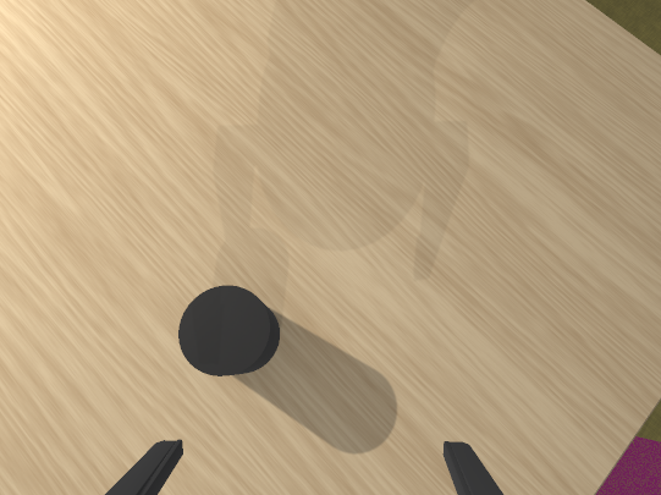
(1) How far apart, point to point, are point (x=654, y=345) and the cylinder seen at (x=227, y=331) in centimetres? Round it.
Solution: Around 21 centimeters, point to point.
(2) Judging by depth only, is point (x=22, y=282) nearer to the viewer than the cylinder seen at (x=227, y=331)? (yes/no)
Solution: no
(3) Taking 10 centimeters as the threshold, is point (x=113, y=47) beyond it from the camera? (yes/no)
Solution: yes
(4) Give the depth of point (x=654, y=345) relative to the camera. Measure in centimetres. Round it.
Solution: 18 centimeters from the camera.
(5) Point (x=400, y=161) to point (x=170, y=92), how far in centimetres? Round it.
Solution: Roughly 14 centimeters.
